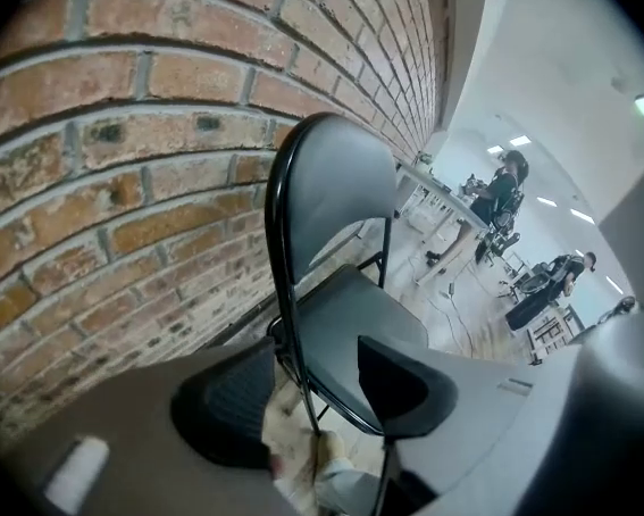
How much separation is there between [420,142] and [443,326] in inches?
68.04

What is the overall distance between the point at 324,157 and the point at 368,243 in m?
1.506

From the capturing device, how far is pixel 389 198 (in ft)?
1.326

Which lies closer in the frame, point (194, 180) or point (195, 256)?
point (194, 180)

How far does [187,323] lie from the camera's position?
0.355 m

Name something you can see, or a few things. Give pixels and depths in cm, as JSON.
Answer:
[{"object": "chair", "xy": [346, 332], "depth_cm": 40.6}]

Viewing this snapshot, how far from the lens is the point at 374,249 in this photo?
1587 millimetres

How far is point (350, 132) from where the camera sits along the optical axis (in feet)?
0.656

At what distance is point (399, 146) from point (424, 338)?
3.233 ft

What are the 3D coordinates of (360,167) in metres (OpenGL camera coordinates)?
(0.060, 0.140, -0.246)

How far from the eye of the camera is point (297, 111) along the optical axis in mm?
231

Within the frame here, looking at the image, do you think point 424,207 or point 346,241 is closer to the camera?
point 346,241

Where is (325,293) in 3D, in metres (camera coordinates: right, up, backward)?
(0.010, -0.100, -0.475)

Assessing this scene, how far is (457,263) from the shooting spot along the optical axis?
7.752 feet

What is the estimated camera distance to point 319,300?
0.450 m

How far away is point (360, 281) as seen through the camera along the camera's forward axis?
565 millimetres

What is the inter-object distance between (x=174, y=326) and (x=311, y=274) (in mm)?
805

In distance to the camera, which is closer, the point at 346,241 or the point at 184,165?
the point at 184,165
